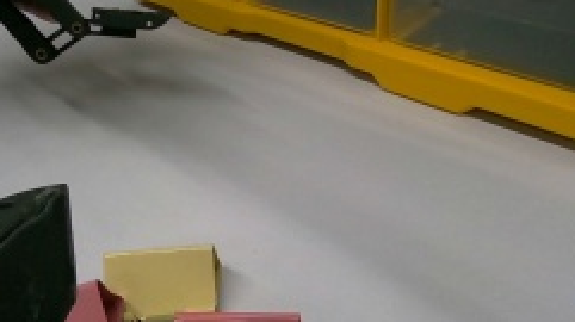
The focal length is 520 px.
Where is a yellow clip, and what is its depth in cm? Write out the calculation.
Location: (163, 280)
Opposite edges: (109, 290), (219, 281)
Span in pixels = √((219 - 109)² + (290 - 281)²) = 110 px
Actual span ≈ 4.0 cm
Depth = focal length × actual span / span in pixels = 520 × 4.0 / 110 = 18.9 cm
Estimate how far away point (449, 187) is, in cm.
23.5
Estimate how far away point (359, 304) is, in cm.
18.9
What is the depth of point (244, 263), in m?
0.21
